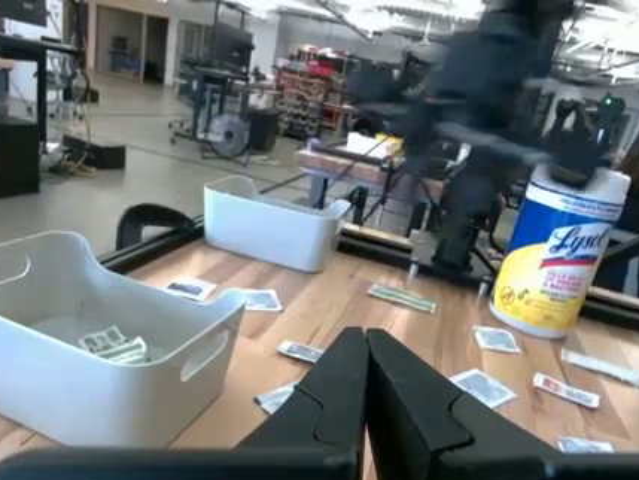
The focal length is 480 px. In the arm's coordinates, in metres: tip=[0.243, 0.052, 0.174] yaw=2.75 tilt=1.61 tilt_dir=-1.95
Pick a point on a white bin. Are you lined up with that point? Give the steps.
White bin: at (14, 297)
Where the gripper would land if it went straight down: below the image
Gap right in the image: about -0.245 m
Gap up in the image: about 0.265 m
Image right, in the arm's axes = (cos(yaw), sin(yaw)) = (cos(2.75), sin(2.75)) = (-0.924, 0.382)
Image up, in the arm's axes = (-sin(yaw), cos(yaw)) = (-0.382, -0.924)
Move = gap right * image right + gap up * image up = -0.245 * (-0.924, 0.382) + 0.265 * (-0.382, -0.924) = (0.125, -0.338) m
New position = tip + move = (0.243, 0.052) + (0.125, -0.338) = (0.368, -0.286) m
Distance to move = sqrt(0.125^2 + (-0.338)^2) = 0.360 m
Lined up (within 0.02 m)? 0.360 >= 0.02, so no
